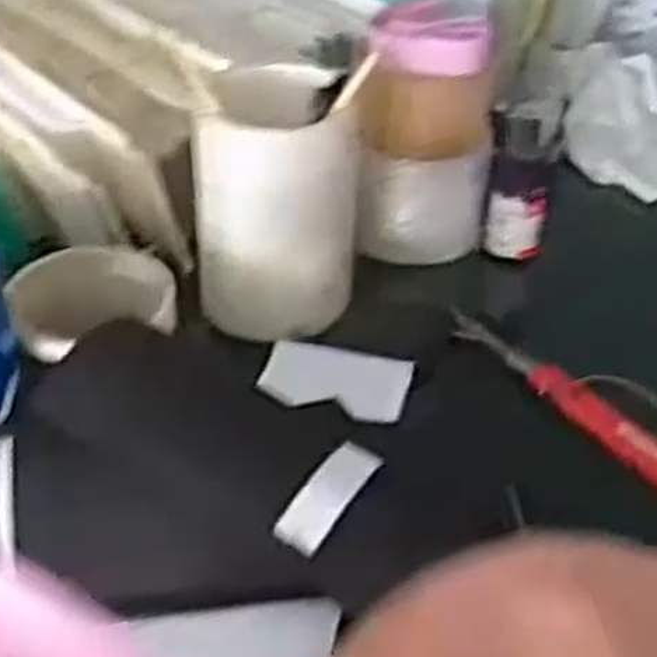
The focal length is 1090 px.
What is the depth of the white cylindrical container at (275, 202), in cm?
60.6
